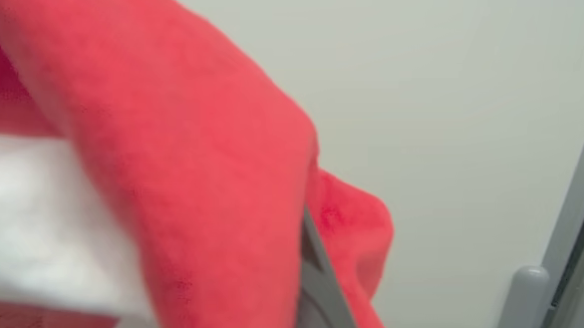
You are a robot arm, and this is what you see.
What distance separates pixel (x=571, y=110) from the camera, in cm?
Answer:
51.7
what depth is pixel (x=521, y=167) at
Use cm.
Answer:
55.2
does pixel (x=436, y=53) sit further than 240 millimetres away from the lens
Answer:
Yes.
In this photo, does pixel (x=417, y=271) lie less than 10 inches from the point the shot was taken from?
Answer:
No.
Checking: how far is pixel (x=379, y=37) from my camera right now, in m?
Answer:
0.517
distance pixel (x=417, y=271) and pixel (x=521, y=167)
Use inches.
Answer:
7.2
